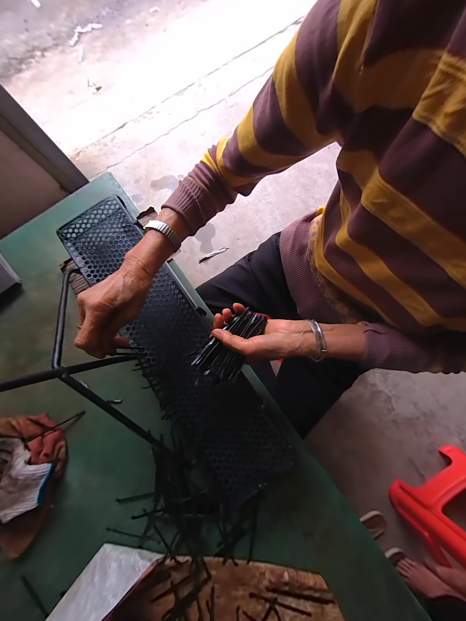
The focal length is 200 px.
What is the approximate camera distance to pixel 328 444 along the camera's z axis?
3.007 feet

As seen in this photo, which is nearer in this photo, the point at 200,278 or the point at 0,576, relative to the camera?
the point at 0,576

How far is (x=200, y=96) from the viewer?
141.2cm

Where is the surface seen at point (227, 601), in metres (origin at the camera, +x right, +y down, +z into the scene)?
(-0.010, 0.526, 0.366)

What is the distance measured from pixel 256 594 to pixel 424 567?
0.91 meters

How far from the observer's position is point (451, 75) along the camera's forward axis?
12.1 centimetres

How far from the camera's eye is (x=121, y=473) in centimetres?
41.6

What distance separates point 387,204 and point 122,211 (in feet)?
1.47

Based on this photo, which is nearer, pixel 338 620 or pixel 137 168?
pixel 338 620

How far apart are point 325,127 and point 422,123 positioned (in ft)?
0.29

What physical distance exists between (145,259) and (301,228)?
306mm

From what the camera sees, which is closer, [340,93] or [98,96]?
[340,93]

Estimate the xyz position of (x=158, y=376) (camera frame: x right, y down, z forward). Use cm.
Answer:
(-13.5, 12.0, 36.5)

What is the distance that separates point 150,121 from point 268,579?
2.18m

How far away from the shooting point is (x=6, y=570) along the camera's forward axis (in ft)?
1.27

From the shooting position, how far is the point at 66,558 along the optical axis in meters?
0.38

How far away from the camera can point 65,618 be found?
0.32 metres

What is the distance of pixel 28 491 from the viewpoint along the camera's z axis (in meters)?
0.37

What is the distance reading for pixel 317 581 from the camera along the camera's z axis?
0.36m

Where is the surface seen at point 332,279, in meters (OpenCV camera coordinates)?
(0.159, -0.050, 0.325)

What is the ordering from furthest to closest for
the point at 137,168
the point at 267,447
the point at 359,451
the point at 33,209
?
1. the point at 137,168
2. the point at 33,209
3. the point at 359,451
4. the point at 267,447

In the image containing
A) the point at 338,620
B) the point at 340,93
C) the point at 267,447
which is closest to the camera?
the point at 340,93

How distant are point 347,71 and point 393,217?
0.12 metres
